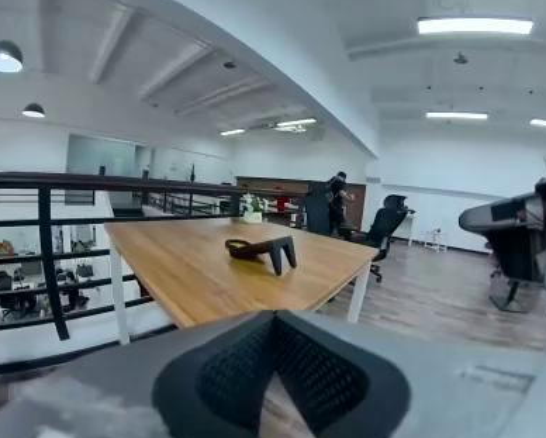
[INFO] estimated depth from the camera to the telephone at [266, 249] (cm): 61.8
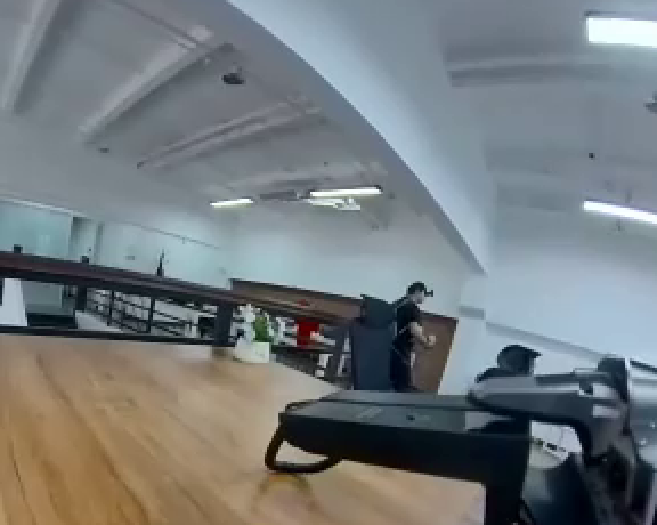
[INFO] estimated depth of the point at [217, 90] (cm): 422.3
